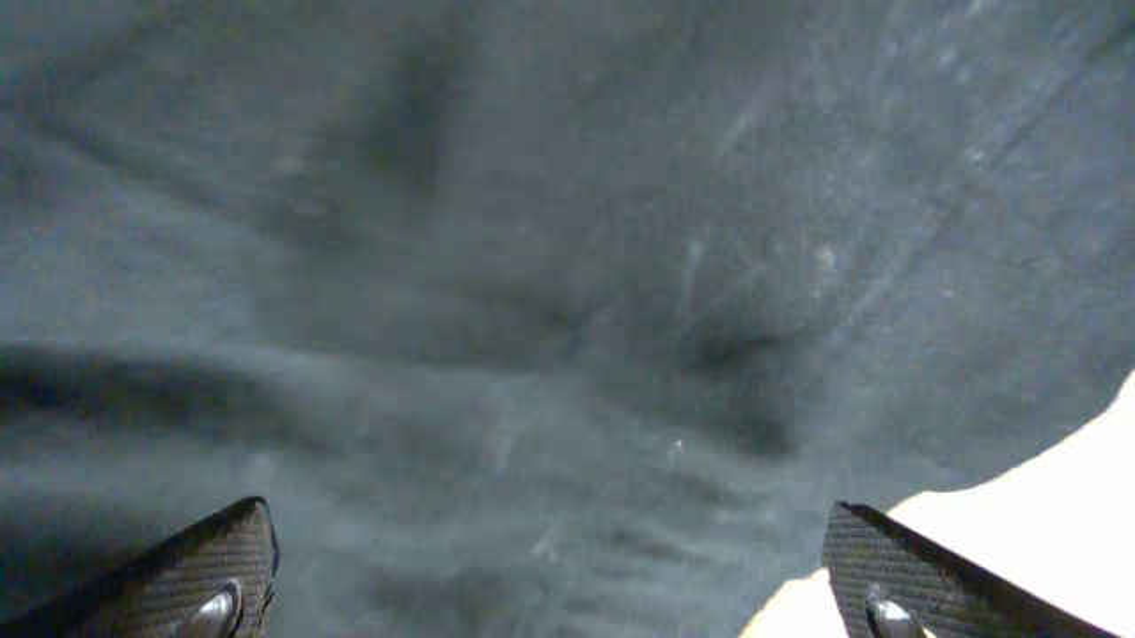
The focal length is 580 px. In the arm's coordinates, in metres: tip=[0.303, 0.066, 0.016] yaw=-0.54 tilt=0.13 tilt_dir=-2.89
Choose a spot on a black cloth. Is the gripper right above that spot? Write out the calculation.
Black cloth: pixel (554, 282)
Going straight down, the gripper lands at: (574, 412)
Error right in the image ≈ -0.004 m
Error up in the image ≈ 0.030 m
Image right, in the arm's axes = (cos(yaw), sin(yaw)) = (cos(-0.54), sin(-0.54)) = (0.858, -0.514)
Image up, in the arm's axes = (-sin(yaw), cos(yaw)) = (0.514, 0.858)
Move = error right × image right + error up × image up = -0.004 × (0.858, -0.514) + 0.030 × (0.514, 0.858) = (0.012, 0.028) m
New position = tip + move = (0.303, 0.066) + (0.012, 0.028) = (0.315, 0.094) m
Length of the move = √(0.012² + 0.028²) = 0.030 m
Lined up (within 0.02 m)? 0.030 ≥ 0.02, so no
